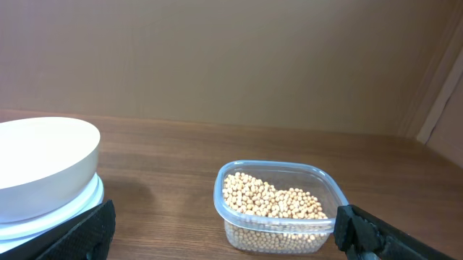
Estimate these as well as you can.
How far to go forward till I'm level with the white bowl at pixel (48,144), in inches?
9.2 in.
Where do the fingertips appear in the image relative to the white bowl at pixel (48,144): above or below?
Below.
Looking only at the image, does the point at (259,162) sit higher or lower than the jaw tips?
Higher.
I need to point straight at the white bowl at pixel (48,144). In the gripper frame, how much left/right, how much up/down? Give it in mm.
Left: 272 mm / down: 94 mm.
